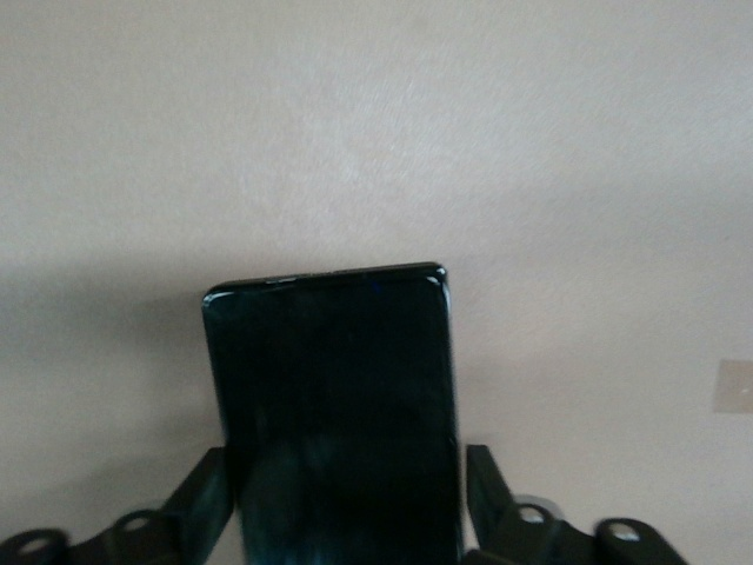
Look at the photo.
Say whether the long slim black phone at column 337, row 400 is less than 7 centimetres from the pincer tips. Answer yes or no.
yes
